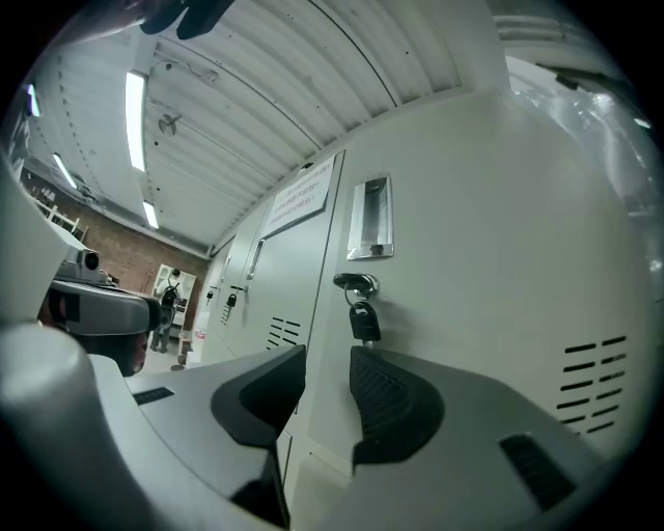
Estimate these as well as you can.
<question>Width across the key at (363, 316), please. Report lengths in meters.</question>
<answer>0.020</answer>
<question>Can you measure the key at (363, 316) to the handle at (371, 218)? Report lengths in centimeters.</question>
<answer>10.4</answer>
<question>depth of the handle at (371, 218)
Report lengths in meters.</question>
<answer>0.158</answer>
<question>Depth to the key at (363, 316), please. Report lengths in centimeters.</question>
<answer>10.9</answer>
